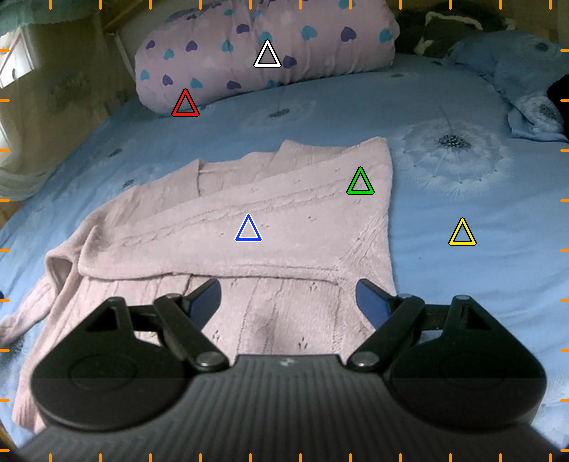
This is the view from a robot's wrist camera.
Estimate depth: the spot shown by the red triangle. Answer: 77.2 cm.
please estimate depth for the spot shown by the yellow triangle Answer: 19.7 cm.
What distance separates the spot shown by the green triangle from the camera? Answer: 26.7 cm.
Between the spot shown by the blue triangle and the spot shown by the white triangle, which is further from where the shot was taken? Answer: The spot shown by the white triangle.
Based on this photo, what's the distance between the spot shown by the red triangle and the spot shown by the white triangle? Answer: 32.7 cm.
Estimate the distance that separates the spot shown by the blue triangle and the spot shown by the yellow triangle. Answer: 20.7 cm.
